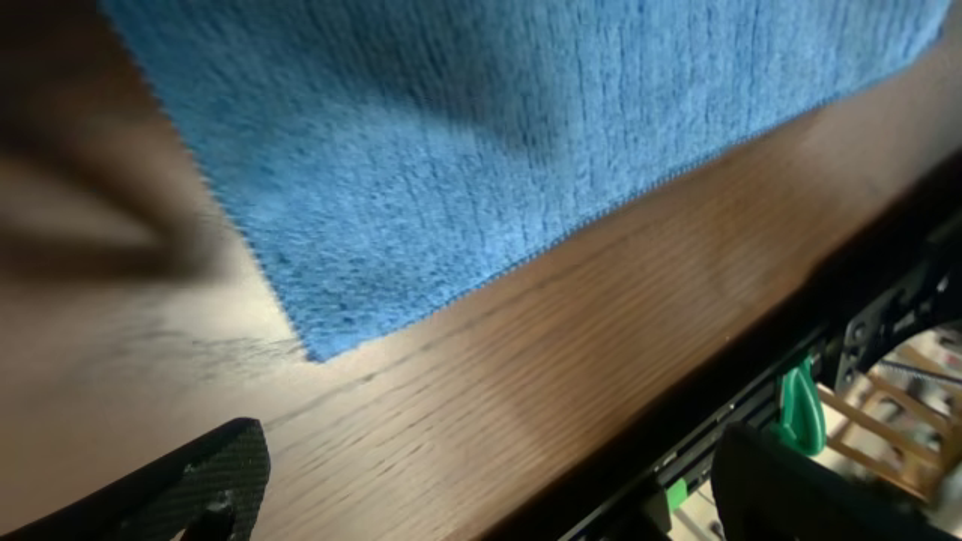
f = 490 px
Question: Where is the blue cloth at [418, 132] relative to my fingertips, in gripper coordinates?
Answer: 1.5 cm to the left, then 5.0 cm up, then 5.0 cm forward

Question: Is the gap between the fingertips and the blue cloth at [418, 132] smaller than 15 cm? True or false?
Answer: True

